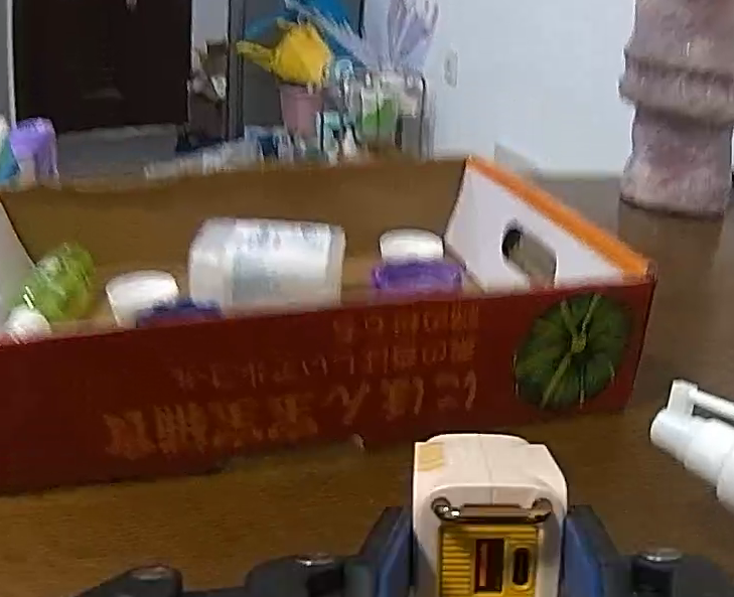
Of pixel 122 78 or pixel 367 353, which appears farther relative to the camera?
pixel 122 78

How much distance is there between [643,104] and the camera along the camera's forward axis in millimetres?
644

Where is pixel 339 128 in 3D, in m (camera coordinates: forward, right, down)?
(2.292, -0.092, -0.524)

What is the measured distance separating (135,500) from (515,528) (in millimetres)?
190

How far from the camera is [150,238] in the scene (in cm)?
47.1

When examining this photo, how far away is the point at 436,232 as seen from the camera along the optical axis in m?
0.516

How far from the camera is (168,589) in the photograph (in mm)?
93

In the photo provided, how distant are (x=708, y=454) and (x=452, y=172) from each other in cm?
32.7

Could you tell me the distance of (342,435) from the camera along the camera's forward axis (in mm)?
303

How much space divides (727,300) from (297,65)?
2420 millimetres

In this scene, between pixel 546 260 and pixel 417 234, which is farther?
pixel 417 234

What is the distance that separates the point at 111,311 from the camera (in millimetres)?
433

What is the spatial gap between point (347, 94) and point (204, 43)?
2.873 metres

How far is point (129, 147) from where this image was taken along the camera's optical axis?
4.264 m

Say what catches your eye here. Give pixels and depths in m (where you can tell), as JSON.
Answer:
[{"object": "cream charger block", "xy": [490, 534], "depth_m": 0.135}, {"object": "white bottle", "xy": [269, 260], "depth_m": 0.396}, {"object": "green bottle", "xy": [59, 282], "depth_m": 0.403}, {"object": "red cardboard box", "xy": [262, 394], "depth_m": 0.284}, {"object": "purple cap", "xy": [416, 273]}]

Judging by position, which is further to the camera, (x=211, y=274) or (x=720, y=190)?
(x=720, y=190)

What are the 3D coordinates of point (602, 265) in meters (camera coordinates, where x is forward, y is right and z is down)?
(0.349, 0.112, -0.017)

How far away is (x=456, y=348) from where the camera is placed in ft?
0.982
